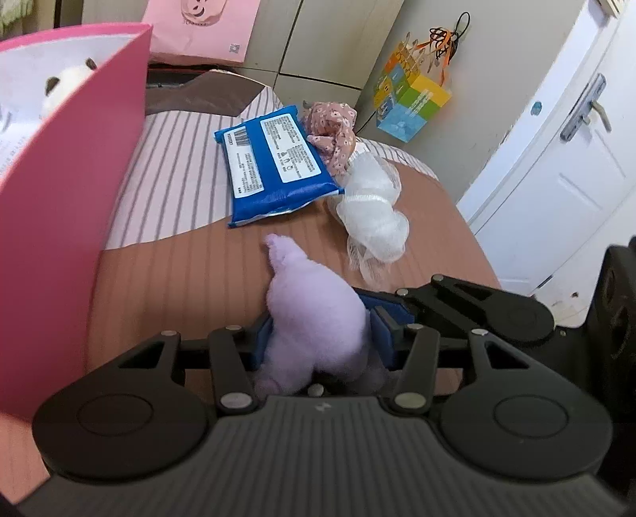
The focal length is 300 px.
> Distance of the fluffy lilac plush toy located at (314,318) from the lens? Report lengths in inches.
5.0 inches
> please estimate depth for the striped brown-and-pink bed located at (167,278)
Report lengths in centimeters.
16.6 centimeters
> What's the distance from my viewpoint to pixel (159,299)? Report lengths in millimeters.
156 millimeters
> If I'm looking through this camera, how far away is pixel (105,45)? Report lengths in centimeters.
16.6 centimeters
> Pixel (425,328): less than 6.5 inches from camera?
yep
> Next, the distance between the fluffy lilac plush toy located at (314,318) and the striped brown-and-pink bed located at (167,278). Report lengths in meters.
0.100 meters
